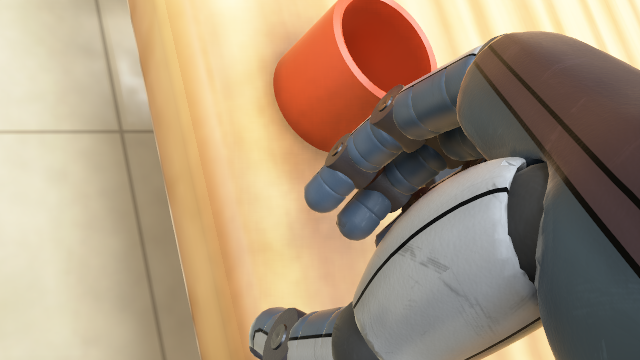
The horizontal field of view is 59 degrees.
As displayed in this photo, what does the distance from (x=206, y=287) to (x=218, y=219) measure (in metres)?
0.024

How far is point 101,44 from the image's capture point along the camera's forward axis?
1.020 meters

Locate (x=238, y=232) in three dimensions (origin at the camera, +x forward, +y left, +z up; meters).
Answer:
(0.185, 0.027, -0.017)

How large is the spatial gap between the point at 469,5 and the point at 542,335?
7.27 inches

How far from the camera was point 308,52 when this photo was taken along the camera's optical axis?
0.645 ft

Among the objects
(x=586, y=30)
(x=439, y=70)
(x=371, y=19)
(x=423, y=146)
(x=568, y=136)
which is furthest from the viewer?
(x=586, y=30)

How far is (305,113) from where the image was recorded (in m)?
0.205

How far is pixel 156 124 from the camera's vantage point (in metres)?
0.216

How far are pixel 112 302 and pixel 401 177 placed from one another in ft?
2.650

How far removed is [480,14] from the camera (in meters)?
0.327

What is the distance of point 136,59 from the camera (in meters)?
1.050

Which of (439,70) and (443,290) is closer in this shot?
(443,290)

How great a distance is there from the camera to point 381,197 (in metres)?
0.168

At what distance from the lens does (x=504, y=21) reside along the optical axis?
0.340m

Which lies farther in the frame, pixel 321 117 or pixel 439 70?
pixel 321 117

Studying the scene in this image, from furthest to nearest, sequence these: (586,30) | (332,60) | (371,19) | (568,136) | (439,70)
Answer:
1. (586,30)
2. (371,19)
3. (332,60)
4. (439,70)
5. (568,136)

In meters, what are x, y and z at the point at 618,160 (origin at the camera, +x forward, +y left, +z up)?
(0.064, -0.034, 0.002)

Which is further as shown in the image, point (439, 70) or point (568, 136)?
point (439, 70)

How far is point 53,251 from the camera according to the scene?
848 millimetres

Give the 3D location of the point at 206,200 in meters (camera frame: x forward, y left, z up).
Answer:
(0.189, 0.038, -0.007)

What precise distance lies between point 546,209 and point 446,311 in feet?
0.068

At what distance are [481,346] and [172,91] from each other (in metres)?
0.154
